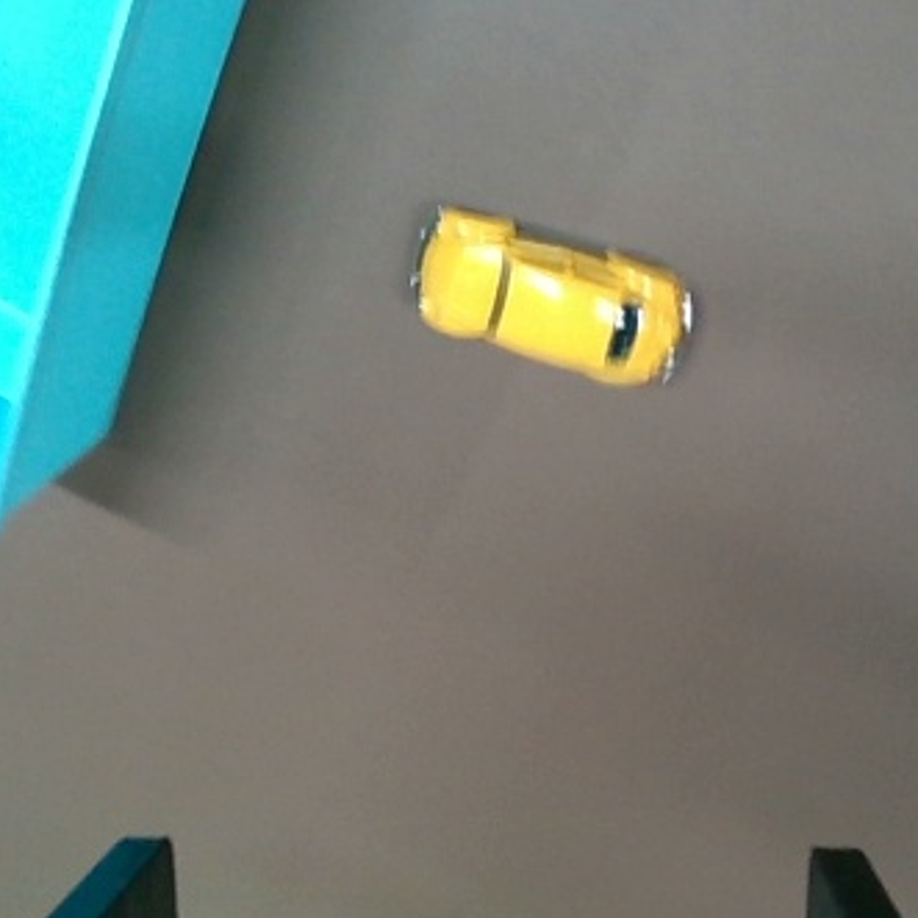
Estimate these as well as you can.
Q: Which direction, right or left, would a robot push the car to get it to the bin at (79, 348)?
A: left
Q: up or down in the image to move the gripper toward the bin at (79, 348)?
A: up
